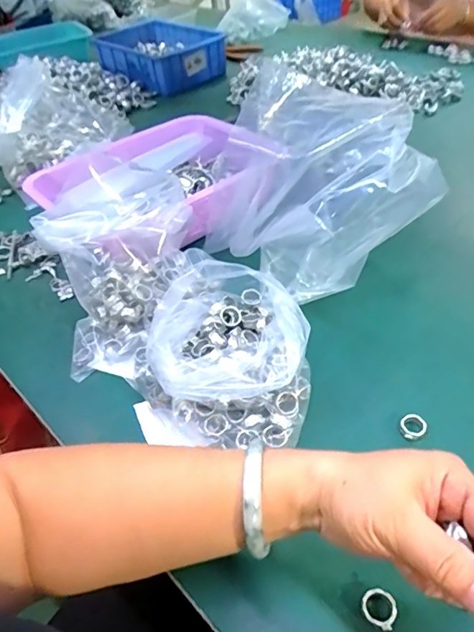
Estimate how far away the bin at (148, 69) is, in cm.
117.3
